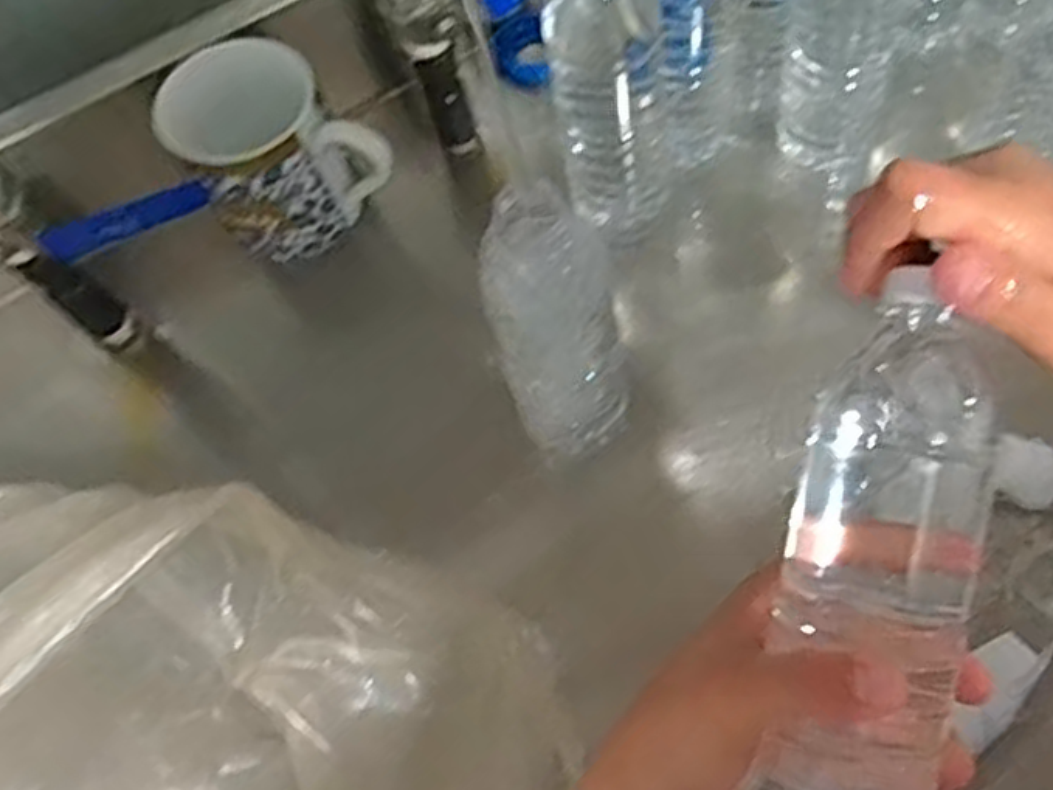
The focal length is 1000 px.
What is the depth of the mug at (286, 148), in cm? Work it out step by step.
Edges: (182, 61), (350, 230)
Physical size: about 14.2 cm
Size in the image = sqrt((350 - 182)^2 + (230 - 61)^2) = 238 px
Distance from the camera = focal length * physical size / size in the image = 1000 * 14.2 / 238 = 59.7 cm
